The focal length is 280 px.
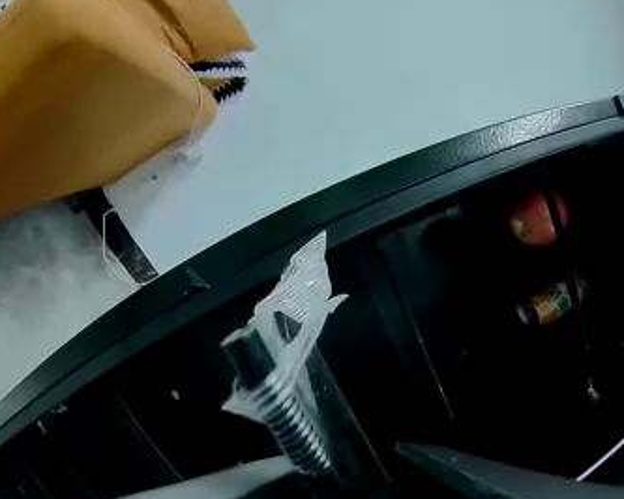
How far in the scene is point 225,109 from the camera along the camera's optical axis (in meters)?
0.79

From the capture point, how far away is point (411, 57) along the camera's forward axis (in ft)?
2.53

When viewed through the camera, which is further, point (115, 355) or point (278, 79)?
point (278, 79)

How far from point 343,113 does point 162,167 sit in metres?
0.54

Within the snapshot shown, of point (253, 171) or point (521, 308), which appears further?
point (253, 171)

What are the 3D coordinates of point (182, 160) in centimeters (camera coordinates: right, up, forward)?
(-37.4, 26.2, 81.9)

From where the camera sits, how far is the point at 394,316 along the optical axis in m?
0.44

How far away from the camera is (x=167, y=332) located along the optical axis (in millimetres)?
170

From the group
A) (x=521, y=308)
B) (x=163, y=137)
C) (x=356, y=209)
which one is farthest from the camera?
(x=163, y=137)

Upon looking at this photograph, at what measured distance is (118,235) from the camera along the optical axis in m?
0.87

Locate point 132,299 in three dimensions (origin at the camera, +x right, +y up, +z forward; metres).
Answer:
(-0.117, -0.027, 0.172)

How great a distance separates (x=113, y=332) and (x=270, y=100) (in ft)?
2.55

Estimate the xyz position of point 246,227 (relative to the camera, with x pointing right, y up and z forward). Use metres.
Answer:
(-0.038, 0.013, 0.170)

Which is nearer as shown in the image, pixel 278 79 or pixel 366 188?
pixel 366 188

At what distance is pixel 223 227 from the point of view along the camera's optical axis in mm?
879

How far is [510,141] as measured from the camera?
16.4 cm

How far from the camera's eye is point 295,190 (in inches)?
33.97

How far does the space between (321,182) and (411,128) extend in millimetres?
324

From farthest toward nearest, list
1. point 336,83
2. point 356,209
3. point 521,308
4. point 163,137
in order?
point 336,83 → point 163,137 → point 521,308 → point 356,209

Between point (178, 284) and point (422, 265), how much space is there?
1.259 ft

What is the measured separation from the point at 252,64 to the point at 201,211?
17.17 inches

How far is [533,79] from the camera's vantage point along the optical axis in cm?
80.1

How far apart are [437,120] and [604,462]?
937mm
